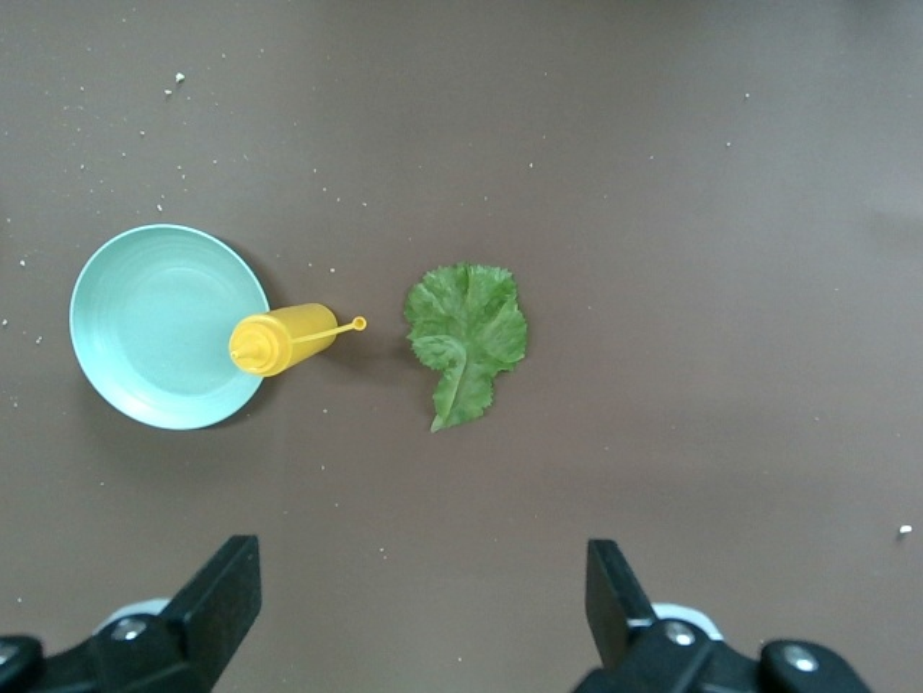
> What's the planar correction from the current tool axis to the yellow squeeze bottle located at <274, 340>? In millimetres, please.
left 125mm; up 38mm
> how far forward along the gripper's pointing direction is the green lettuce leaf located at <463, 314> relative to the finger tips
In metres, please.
around 0.387m
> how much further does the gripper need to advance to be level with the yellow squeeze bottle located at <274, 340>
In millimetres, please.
around 249mm
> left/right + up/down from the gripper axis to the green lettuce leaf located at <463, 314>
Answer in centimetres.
right 1.3cm; up 4.9cm
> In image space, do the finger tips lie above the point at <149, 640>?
yes
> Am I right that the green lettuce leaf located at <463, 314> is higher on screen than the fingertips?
yes
